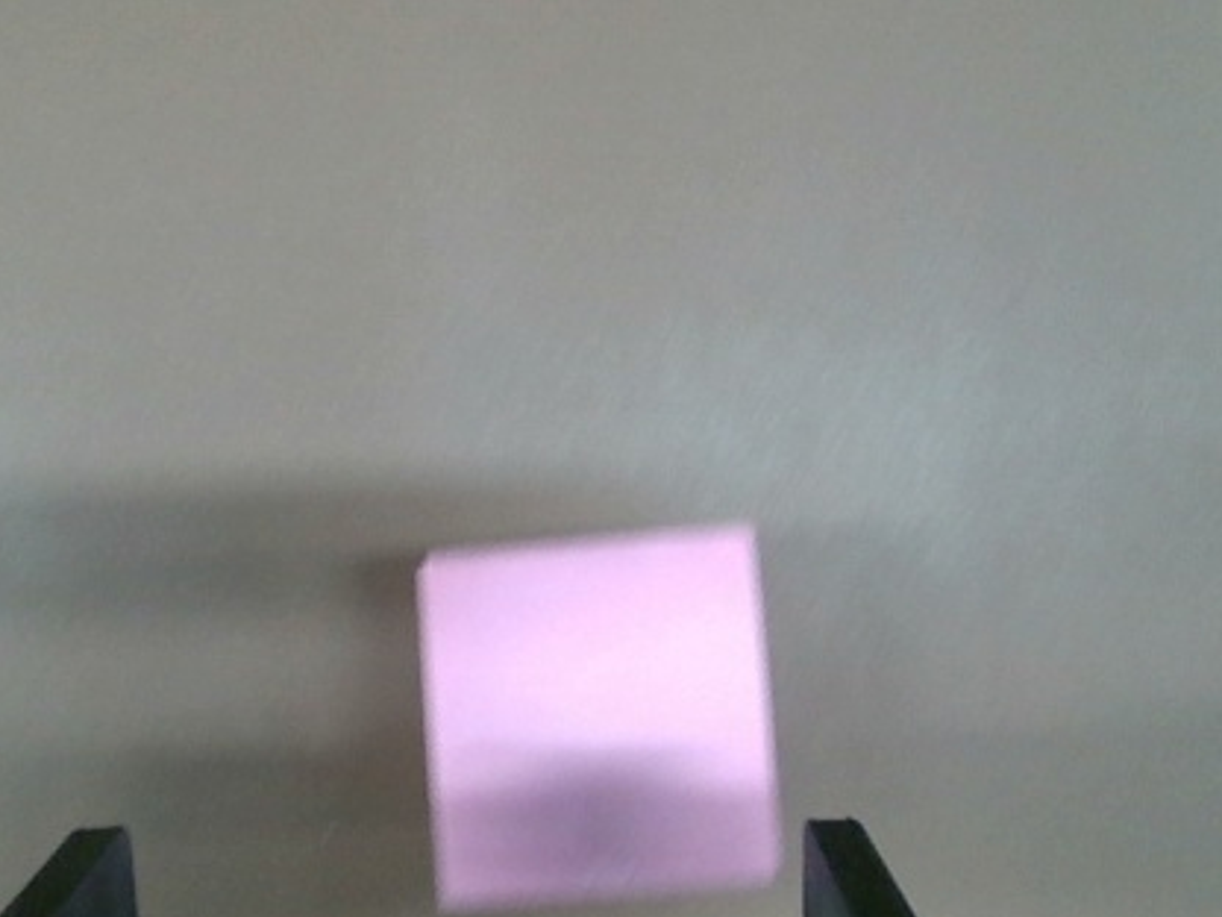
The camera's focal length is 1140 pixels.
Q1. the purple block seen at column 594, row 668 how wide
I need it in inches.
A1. 2.3

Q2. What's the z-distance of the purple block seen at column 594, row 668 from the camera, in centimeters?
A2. 20.1

